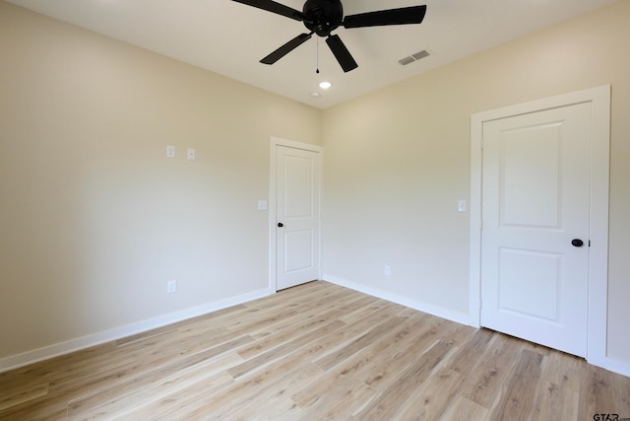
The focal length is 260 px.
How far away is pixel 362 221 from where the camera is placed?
3768 millimetres

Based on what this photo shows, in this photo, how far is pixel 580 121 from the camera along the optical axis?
2139 mm

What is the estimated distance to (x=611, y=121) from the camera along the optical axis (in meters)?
2.01

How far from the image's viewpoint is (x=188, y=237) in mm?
2912

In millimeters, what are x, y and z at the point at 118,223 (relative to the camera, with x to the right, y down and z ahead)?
(-1863, 121, 2469)

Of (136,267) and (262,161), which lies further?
(262,161)

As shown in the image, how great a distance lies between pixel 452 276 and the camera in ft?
9.43

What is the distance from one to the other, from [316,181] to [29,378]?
11.8 ft

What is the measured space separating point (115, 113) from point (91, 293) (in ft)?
5.46

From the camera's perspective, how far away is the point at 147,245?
2641mm

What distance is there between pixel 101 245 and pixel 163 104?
153 cm

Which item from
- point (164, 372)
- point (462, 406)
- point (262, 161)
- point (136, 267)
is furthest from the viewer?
point (262, 161)

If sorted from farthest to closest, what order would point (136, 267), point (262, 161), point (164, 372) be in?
point (262, 161) → point (136, 267) → point (164, 372)

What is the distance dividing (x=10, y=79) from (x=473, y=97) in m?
4.08

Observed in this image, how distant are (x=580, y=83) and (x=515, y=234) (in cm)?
134

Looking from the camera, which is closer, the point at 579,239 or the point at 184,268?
the point at 579,239

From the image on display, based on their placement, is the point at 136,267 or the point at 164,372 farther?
the point at 136,267

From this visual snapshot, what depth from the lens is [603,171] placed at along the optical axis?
80.0 inches

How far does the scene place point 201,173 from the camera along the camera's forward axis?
299 cm

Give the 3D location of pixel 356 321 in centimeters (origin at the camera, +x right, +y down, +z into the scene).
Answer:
(46, 122, 285)

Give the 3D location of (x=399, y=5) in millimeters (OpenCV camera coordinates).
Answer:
(651, -1584, 2014)

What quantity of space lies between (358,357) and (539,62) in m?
3.03

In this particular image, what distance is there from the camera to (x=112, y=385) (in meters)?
1.87
